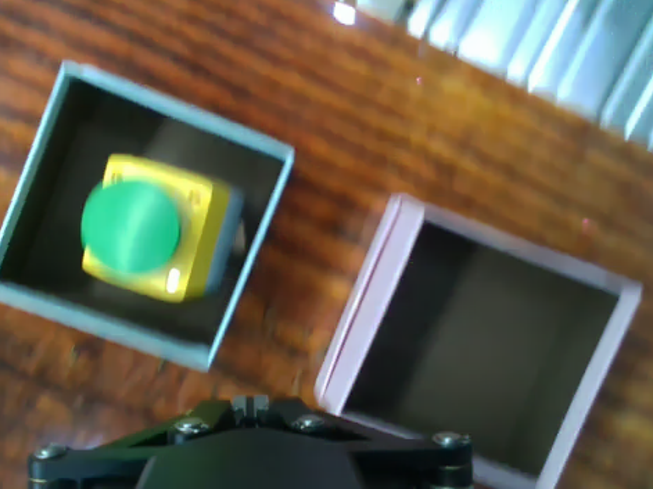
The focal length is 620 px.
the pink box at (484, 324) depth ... 0.443 m
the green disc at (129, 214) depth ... 0.336 m
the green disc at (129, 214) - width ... 0.054 m
